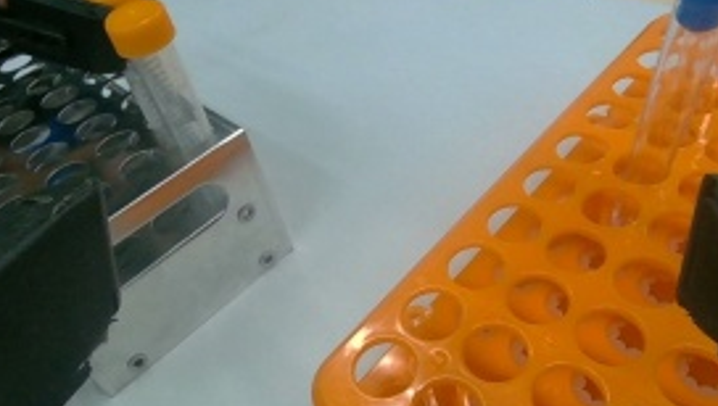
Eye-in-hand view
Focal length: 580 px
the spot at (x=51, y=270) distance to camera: 7.1 cm
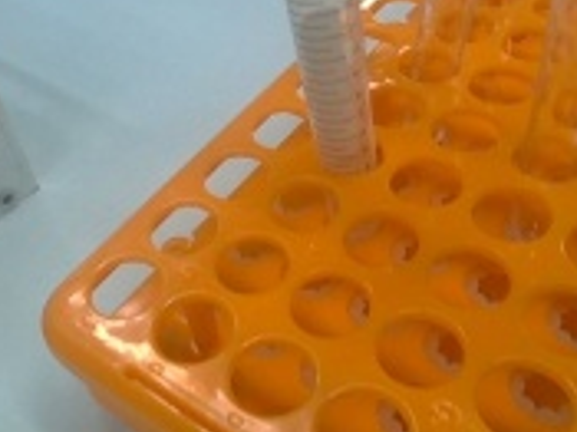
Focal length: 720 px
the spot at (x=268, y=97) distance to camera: 22.1 cm
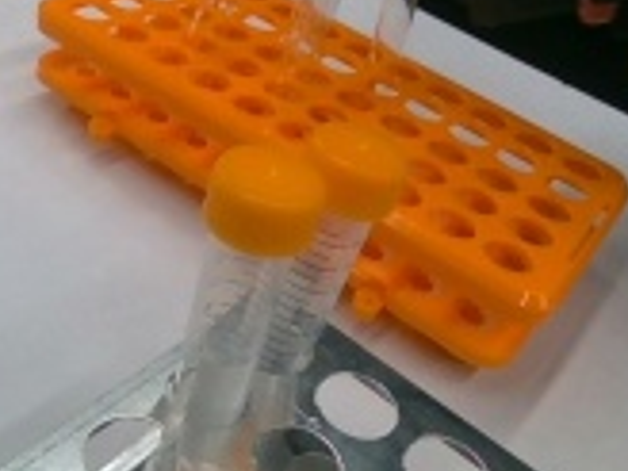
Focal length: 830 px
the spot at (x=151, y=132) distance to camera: 34.1 cm
